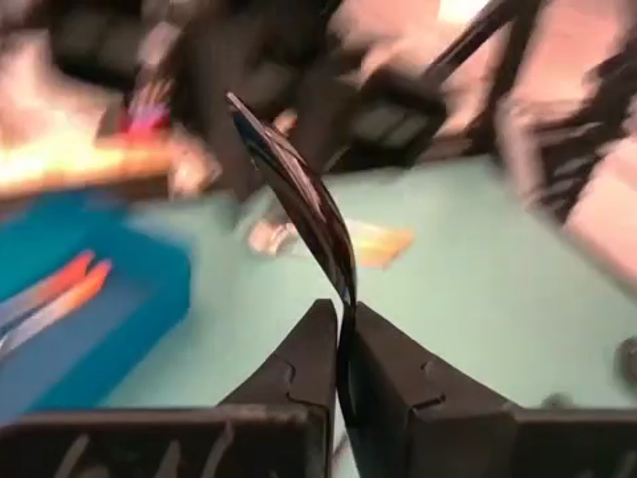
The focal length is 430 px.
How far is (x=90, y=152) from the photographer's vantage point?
605 mm

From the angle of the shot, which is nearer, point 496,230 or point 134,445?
point 134,445

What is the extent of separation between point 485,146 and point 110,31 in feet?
1.879

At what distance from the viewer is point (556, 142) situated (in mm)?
677

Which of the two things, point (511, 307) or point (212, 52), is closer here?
point (212, 52)

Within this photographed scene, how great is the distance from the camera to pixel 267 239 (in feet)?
1.604

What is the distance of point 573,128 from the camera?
0.707 meters

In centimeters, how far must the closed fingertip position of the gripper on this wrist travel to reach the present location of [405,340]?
3.1

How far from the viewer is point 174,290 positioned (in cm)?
37.1

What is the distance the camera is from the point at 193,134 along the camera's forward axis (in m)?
0.190

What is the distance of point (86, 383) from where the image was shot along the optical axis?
30.6 cm

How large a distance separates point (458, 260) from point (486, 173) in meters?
0.205

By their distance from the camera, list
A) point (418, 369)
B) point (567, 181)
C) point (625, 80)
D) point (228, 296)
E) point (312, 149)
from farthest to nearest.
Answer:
point (567, 181)
point (625, 80)
point (228, 296)
point (312, 149)
point (418, 369)

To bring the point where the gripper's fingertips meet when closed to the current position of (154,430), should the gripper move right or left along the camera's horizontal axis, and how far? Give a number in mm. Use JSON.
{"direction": "left", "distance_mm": 19}

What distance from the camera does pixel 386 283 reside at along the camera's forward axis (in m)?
0.452

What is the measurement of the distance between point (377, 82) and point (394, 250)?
0.296 metres

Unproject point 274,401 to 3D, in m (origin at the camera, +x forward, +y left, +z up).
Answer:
(0.058, 0.006, -0.022)

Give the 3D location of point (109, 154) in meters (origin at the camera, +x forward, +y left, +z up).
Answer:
(0.600, 0.299, 0.120)

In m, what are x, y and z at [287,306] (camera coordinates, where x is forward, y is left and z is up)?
(0.422, 0.031, -0.066)

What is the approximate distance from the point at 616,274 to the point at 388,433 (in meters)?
0.519

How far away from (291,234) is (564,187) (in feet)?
1.699

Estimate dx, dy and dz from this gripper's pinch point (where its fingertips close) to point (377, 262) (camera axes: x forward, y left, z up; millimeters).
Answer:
(365, -59, -5)

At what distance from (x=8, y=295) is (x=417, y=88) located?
42.4 cm

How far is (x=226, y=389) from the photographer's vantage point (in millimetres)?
350

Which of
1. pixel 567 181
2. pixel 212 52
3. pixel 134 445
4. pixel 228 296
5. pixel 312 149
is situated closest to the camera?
pixel 134 445

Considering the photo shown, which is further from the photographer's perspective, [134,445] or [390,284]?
[390,284]

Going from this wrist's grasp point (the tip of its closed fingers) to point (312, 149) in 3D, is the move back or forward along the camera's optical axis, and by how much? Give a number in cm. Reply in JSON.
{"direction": "forward", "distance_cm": 8.9}
